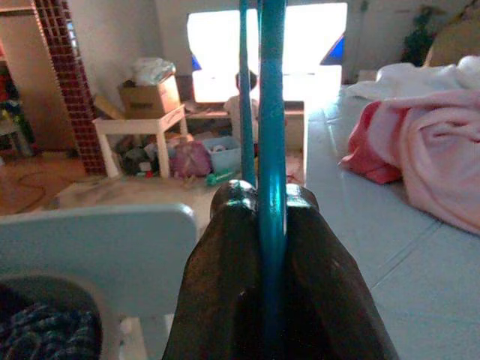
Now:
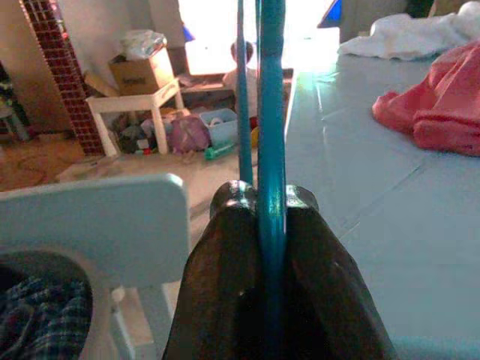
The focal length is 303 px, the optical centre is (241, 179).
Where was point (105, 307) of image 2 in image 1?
[113, 338]
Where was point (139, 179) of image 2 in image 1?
[151, 209]
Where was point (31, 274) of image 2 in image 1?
[37, 299]
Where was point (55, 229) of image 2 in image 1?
[64, 254]
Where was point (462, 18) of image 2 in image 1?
[462, 71]
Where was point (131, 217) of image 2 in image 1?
[141, 246]
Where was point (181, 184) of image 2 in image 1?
[191, 215]
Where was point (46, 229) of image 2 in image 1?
[55, 254]
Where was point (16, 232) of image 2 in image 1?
[25, 255]
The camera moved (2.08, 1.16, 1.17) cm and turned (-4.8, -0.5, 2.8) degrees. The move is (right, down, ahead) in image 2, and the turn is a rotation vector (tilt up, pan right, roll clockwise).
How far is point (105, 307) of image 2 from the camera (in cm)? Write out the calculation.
Same point in image 1: (113, 338)
Lens distortion: small
With the camera's turn undone = (113, 338) rotated by (4.8, 0.5, -2.8) degrees = (128, 312)
Parallax in x = 128 - 105 = 23 px
Pixels from centre = 128 - 241 = -113 px
Depth = (focal length * move right - pixels from centre * move ahead) / parallax = (303 * 2.08 - (-113) * 1.17) / 23 = (630.24 - (-132.21)) / 23 = 762.45 / 23 = 33.1 cm
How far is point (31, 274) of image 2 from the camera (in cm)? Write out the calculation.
Same point in image 1: (37, 299)
Lens distortion: small
With the camera's turn undone = (37, 299) rotated by (4.8, 0.5, -2.8) degrees = (52, 279)
Parallax in x = 52 - 31 = 21 px
Pixels from centre = 52 - 241 = -189 px
Depth = (focal length * move right - pixels from centre * move ahead) / parallax = (303 * 2.08 - (-189) * 1.17) / 21 = (630.24 - (-221.13)) / 21 = 851.37 / 21 = 40.5 cm
